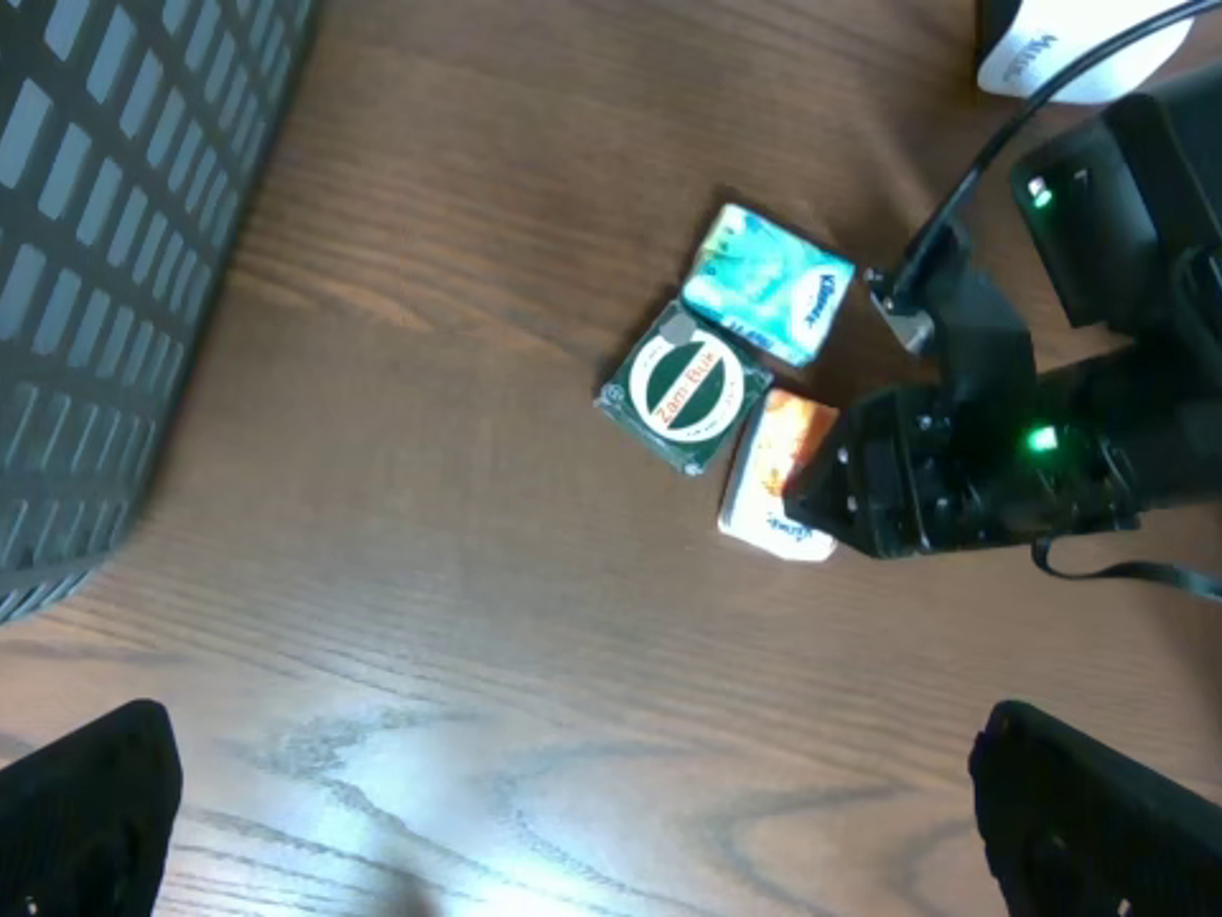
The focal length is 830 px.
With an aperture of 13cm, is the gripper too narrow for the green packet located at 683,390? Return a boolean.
false
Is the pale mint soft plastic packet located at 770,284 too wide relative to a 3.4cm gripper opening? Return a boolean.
true
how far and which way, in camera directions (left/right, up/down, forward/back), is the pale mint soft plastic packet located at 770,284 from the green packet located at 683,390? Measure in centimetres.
right by 4.2cm / up by 5.2cm / forward by 0.0cm
